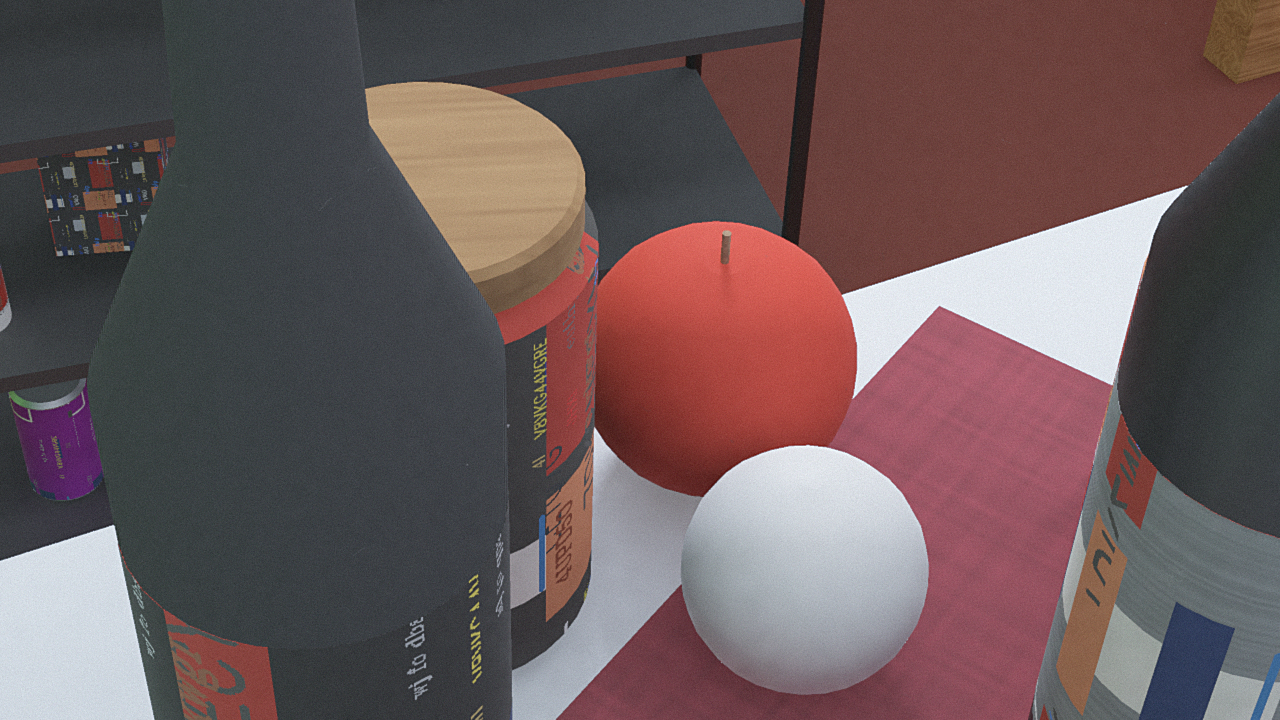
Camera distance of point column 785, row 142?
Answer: 230.4 cm
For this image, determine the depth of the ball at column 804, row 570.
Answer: 52.0 cm
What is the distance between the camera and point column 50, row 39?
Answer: 160.5 cm
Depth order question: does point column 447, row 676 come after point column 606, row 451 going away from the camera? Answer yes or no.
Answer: no
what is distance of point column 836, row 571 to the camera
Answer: 52.0 cm
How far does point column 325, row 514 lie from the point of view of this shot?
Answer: 35.6 cm
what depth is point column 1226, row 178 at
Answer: 39.5 cm
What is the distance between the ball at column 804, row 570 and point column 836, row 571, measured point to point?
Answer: 0.8 cm
